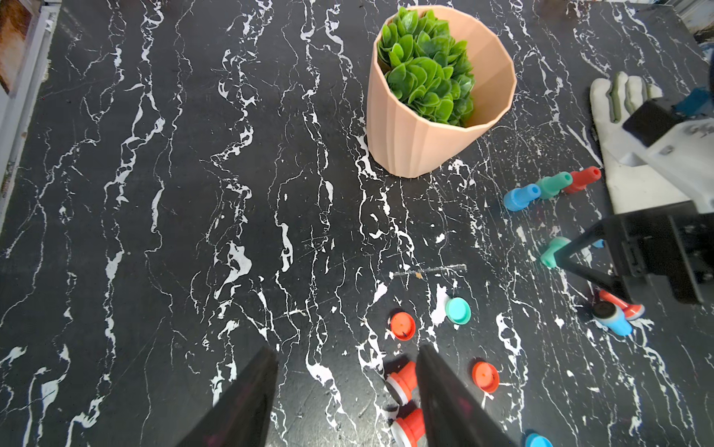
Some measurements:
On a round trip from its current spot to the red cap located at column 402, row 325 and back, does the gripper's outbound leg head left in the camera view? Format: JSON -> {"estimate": "no"}
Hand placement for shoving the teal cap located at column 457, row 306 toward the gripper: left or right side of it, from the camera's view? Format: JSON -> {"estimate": "right"}
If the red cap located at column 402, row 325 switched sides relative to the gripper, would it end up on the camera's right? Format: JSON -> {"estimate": "no"}
